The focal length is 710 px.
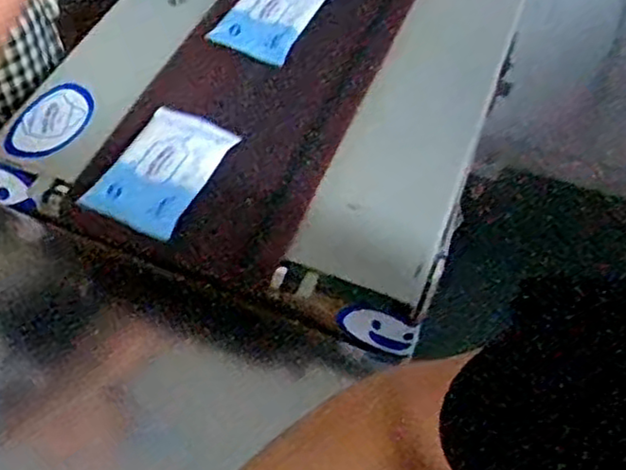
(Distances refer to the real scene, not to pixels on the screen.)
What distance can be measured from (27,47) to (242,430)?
0.49 meters

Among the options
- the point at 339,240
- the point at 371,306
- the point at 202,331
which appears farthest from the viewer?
the point at 202,331

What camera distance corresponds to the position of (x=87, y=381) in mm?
825

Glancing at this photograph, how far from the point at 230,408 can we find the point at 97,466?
7.34 inches

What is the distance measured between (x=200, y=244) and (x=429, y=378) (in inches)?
13.24

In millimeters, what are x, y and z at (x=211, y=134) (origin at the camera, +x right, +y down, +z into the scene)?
(-100, -100, 703)

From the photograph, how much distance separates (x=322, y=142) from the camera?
82.9 centimetres

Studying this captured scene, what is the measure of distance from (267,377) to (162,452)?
0.17m

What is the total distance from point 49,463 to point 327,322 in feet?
1.34

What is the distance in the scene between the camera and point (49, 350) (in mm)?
819

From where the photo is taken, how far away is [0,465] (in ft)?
2.74

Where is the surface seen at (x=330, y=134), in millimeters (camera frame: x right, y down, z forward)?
(20, -115, 814)

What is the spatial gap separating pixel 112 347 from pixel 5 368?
0.13 meters

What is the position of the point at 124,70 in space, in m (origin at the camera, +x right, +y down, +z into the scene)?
(-0.342, -0.298, 1.284)

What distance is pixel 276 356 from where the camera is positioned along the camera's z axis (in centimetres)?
76.1

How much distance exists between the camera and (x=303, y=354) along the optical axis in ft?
2.44

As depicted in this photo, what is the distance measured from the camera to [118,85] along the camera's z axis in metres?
1.30

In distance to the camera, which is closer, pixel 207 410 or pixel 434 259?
pixel 434 259

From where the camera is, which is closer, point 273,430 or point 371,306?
point 371,306

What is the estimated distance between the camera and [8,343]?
32.21 inches

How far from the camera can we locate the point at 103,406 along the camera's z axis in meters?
0.83

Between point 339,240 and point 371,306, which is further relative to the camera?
point 339,240

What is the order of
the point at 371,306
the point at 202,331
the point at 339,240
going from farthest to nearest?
the point at 202,331 > the point at 339,240 > the point at 371,306
